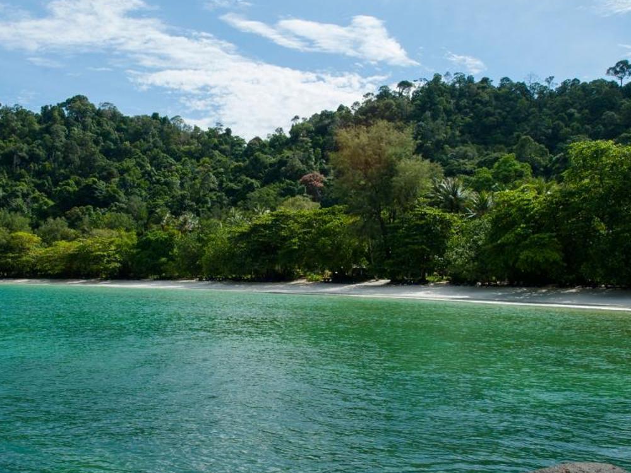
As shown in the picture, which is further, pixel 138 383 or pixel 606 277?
pixel 606 277

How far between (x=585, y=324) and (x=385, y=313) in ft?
36.9

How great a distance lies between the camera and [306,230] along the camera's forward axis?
220 ft

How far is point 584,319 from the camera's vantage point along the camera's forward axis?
33.6 meters

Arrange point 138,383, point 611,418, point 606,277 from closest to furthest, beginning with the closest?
point 611,418, point 138,383, point 606,277

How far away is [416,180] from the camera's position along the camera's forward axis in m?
65.7

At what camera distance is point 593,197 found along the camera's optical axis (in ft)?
154

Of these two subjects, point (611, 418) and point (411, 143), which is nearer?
point (611, 418)

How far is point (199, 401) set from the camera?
43.4 feet

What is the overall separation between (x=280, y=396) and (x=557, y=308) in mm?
31535

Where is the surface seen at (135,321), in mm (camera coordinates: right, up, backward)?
(-9780, -4633, -31714)

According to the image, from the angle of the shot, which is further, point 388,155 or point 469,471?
point 388,155

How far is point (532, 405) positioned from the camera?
13.4 meters

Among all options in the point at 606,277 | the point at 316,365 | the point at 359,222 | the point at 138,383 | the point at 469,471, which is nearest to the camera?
the point at 469,471

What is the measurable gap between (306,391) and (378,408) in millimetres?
2333

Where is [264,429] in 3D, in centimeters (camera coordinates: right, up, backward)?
(-97, -366, -1110)

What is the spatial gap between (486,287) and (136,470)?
159 ft

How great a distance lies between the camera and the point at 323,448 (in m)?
10.00

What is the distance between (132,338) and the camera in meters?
24.4

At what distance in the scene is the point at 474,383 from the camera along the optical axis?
51.8ft

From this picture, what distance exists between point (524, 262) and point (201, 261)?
41888 millimetres

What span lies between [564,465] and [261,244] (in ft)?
214

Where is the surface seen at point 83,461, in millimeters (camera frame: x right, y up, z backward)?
(-3627, -3499, -8830)
